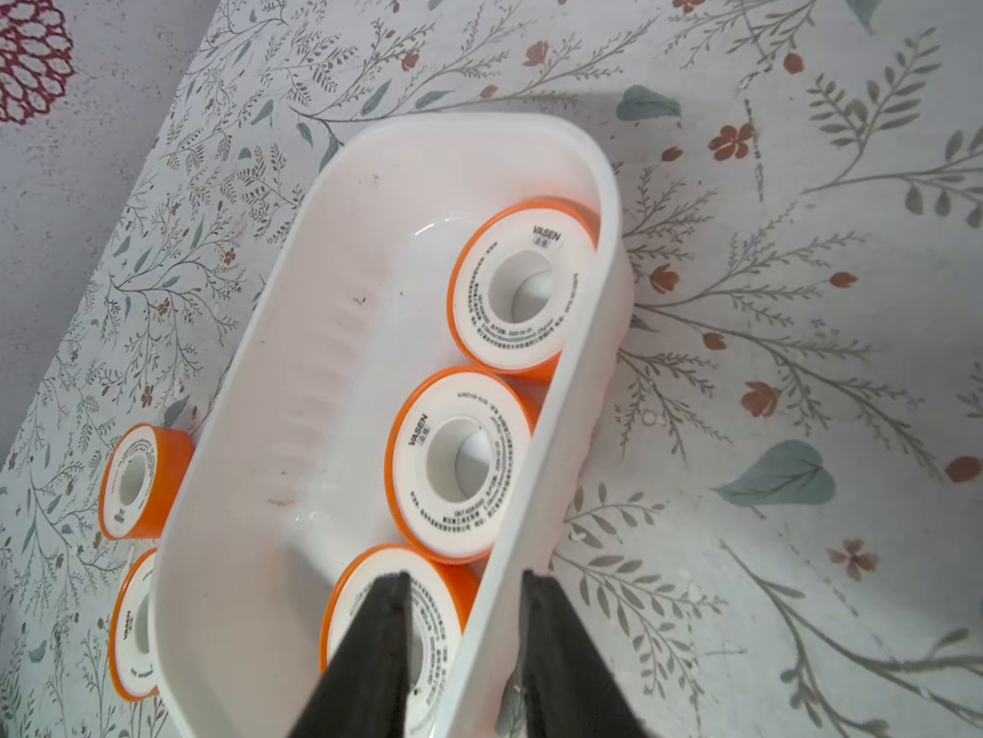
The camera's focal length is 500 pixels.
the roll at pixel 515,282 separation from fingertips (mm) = 149
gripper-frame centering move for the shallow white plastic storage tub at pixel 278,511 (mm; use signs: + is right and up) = -99, -113
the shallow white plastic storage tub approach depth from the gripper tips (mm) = 132
